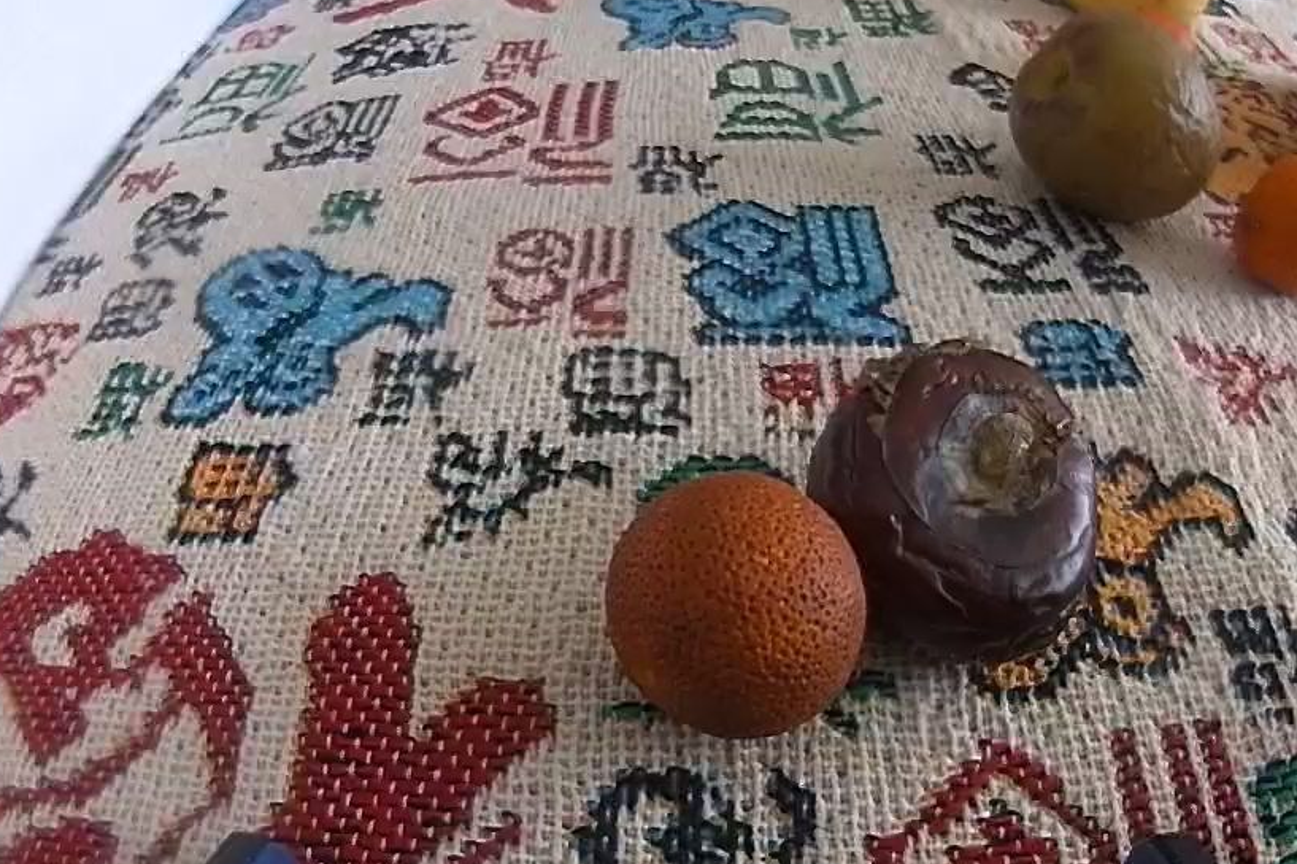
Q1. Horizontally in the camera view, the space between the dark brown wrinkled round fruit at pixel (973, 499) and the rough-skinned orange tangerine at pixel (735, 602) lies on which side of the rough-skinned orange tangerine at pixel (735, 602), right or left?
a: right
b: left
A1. a: right

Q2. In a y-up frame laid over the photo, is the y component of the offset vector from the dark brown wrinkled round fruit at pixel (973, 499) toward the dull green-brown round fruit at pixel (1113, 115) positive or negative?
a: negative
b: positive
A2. b: positive

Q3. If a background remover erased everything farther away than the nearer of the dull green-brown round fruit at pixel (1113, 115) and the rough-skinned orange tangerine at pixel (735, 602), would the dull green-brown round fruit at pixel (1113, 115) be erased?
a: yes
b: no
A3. a: yes

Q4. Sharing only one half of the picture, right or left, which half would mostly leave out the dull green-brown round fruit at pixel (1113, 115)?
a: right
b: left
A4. b: left

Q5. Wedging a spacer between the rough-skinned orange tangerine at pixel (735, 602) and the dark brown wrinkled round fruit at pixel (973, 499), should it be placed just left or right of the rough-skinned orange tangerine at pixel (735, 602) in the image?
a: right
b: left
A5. a: right

